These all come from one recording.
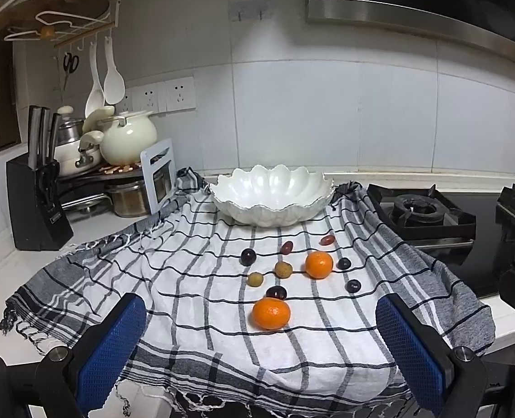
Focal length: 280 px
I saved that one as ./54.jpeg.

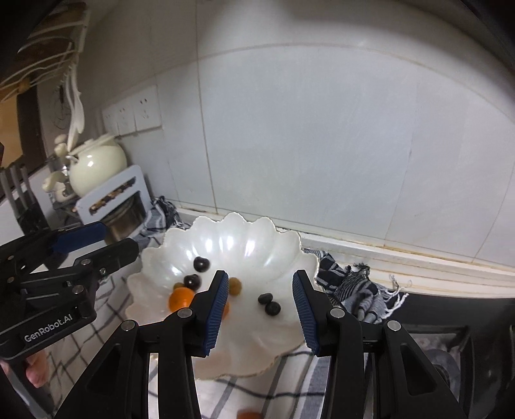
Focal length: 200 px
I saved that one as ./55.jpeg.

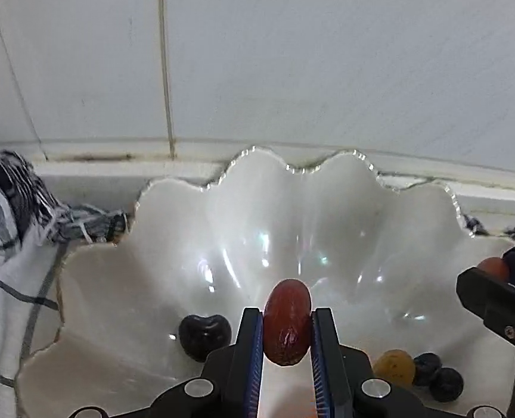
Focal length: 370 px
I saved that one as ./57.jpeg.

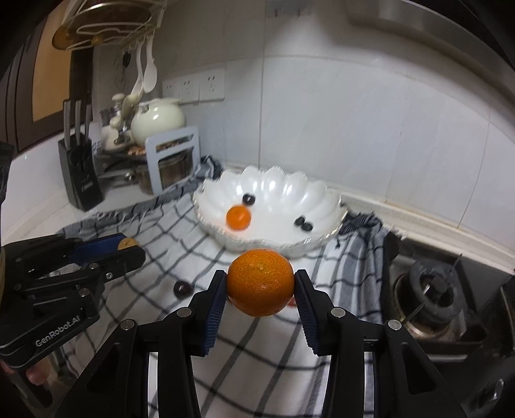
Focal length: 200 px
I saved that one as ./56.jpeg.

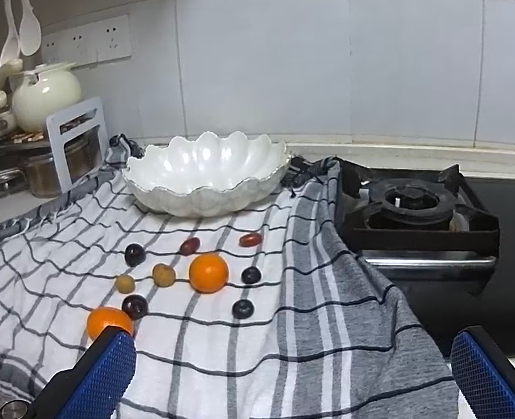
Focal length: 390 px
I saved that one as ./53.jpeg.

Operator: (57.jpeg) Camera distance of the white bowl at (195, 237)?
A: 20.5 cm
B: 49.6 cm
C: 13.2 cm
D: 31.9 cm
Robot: A
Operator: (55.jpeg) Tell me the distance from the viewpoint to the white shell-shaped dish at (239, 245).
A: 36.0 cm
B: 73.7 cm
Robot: A
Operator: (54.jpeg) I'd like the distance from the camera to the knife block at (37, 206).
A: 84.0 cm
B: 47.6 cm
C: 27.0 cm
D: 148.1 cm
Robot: B
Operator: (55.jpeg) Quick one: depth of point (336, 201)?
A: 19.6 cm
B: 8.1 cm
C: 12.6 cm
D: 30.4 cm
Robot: D
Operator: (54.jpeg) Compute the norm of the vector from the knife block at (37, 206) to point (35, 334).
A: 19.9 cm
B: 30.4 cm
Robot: B
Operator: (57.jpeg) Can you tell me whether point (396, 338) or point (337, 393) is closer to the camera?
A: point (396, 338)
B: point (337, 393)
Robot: B
